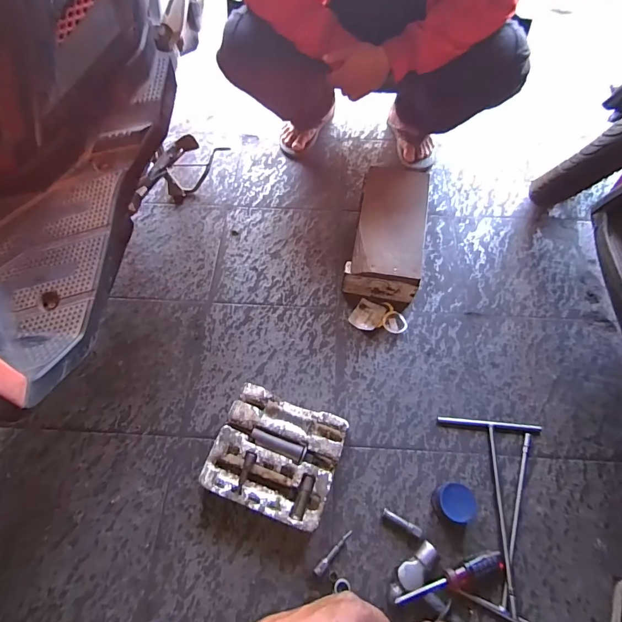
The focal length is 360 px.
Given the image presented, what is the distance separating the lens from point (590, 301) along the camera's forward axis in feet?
2.754

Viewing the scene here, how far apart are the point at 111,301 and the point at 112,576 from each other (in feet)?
1.744

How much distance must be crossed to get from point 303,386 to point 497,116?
1.087 meters

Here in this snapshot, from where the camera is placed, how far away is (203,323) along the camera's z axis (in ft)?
2.696

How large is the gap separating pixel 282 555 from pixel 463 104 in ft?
3.232

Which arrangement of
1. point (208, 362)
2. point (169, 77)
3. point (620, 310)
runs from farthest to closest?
1. point (208, 362)
2. point (169, 77)
3. point (620, 310)

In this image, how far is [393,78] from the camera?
752mm

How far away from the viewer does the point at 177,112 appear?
117.3 centimetres

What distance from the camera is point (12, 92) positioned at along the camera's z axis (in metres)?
0.498

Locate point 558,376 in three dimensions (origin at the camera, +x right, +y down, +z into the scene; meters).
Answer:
(0.511, 0.135, 0.753)

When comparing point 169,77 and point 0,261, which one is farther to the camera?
point 169,77

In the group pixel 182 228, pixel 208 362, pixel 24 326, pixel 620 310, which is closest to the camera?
pixel 24 326

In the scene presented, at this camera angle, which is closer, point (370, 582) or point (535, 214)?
point (370, 582)

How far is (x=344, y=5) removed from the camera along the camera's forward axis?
28.00 inches

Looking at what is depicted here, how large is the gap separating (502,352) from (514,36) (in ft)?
2.068

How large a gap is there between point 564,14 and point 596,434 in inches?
69.42

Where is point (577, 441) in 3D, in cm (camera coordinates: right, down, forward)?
(50.8, 24.9, 69.6)

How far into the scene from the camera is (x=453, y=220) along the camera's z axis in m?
0.961

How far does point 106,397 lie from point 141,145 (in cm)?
49.2

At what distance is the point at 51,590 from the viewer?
588mm

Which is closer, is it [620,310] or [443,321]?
[620,310]

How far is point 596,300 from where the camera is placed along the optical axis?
2.748 feet

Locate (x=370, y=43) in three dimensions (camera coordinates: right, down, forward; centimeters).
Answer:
(12.1, -54.5, 74.3)
